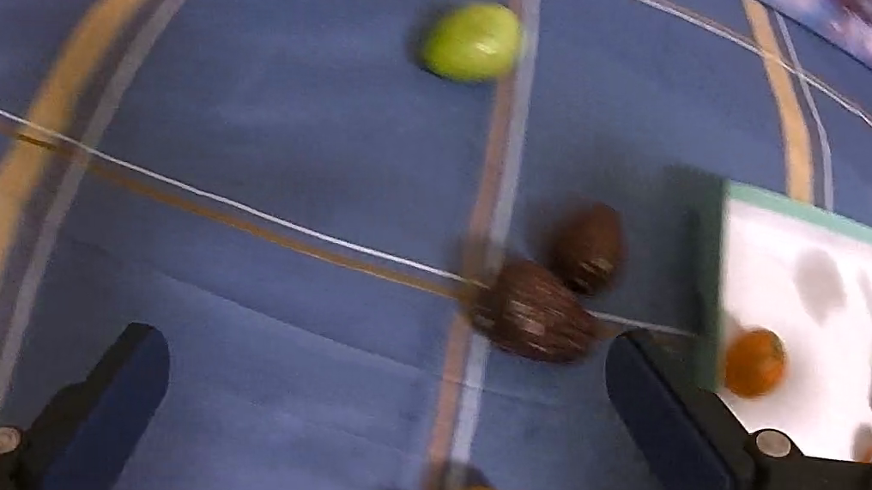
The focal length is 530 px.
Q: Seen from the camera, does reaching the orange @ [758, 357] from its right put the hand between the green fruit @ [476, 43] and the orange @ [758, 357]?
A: No
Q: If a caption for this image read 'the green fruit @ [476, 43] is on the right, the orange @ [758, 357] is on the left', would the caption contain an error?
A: Yes
